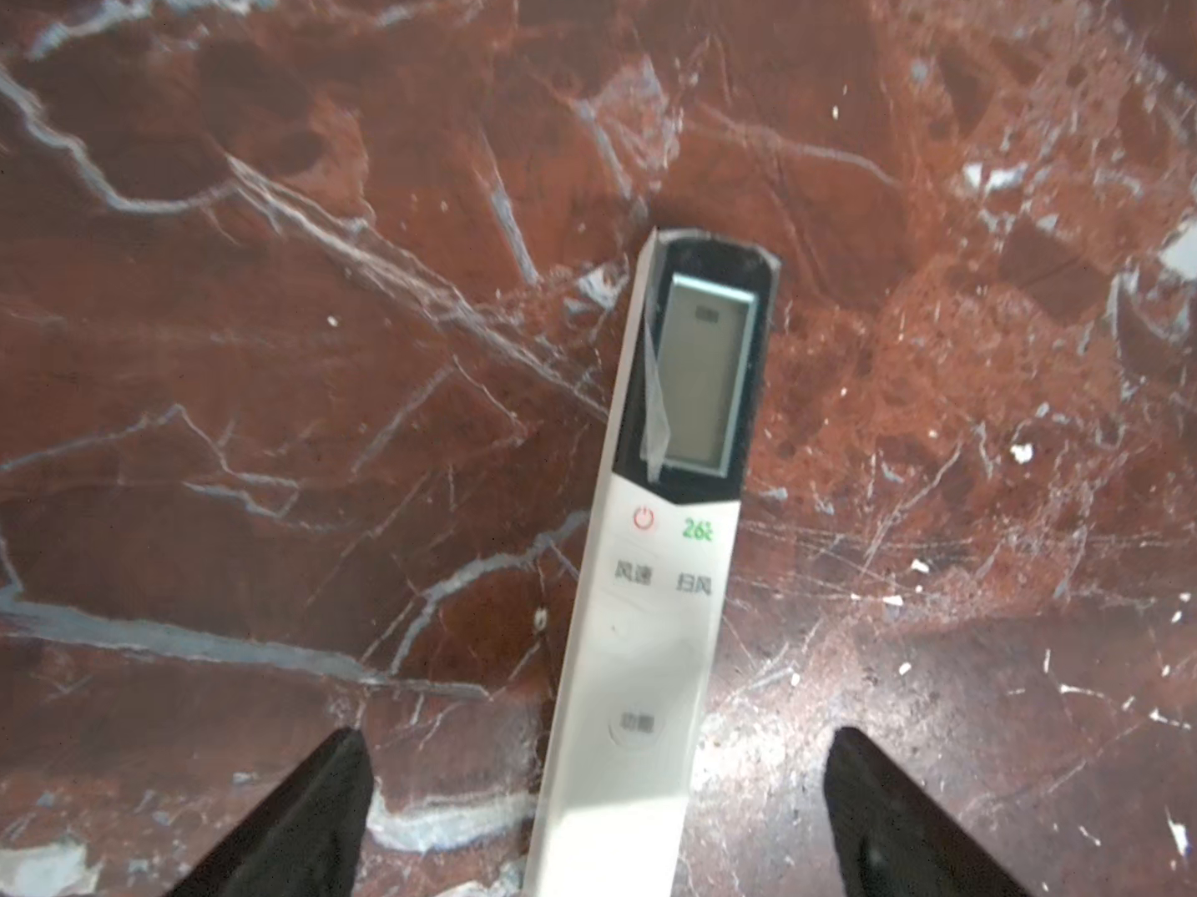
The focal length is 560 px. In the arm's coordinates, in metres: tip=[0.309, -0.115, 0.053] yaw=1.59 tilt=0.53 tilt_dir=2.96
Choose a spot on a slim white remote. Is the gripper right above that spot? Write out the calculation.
Slim white remote: at (667, 551)
Where the gripper would land: (579, 706)
Error right in the picture ≈ 0.019 m
Error up in the picture ≈ 0.030 m
Picture right, in the arm's axes = (cos(yaw), sin(yaw)) = (cos(1.59), sin(1.59)) = (-0.019, 1.000)
Picture up, in the arm's axes = (-sin(yaw), cos(yaw)) = (-1.000, -0.019)
Move = error right * picture right + error up * picture up = 0.019 * (-0.019, 1.000) + 0.030 * (-1.000, -0.019) = (-0.030, 0.018) m
New position = tip + move = (0.309, -0.115) + (-0.030, 0.018) = (0.279, -0.097) m
Length of the move = sqrt((-0.030)^2 + 0.018^2) = 0.035 m
Lined up (within 0.02 m)? 0.035 >= 0.02, so no
